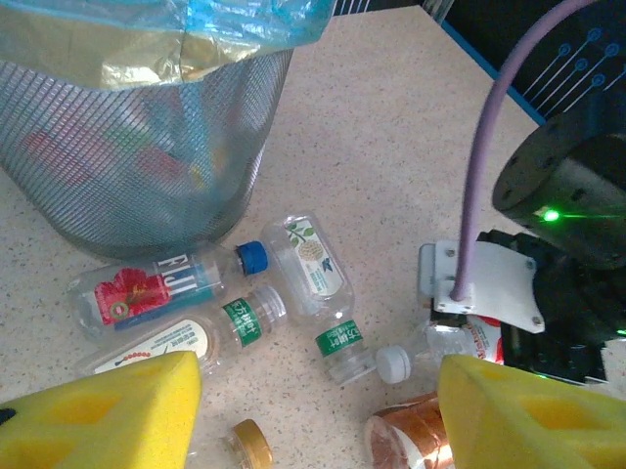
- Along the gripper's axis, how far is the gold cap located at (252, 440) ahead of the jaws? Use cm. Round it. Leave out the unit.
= 11
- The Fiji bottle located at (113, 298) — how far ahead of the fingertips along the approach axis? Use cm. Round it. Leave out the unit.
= 17
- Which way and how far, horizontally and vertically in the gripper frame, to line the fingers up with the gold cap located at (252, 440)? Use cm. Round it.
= left: 5, down: 19
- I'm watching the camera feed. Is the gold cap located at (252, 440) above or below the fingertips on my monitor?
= below
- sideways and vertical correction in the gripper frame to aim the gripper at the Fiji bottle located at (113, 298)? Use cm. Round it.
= left: 16, down: 11
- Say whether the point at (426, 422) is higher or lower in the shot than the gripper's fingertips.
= lower
